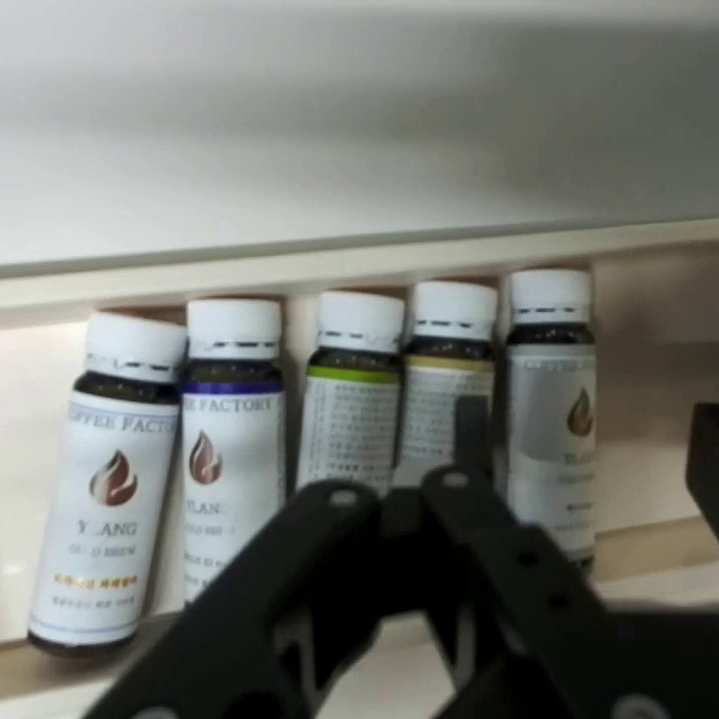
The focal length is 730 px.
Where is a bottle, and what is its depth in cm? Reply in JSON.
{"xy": [123, 410], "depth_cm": 17.6}
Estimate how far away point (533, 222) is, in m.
0.209
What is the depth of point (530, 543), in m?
0.100
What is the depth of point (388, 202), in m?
0.200
